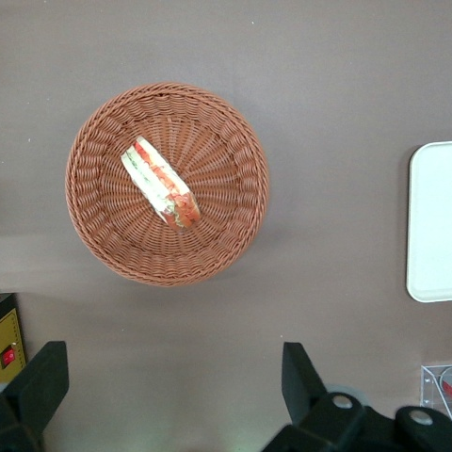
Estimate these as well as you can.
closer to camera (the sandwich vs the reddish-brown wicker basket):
The sandwich.
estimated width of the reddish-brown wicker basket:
11.5 inches.
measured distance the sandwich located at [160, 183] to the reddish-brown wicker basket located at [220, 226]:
5.9 inches.
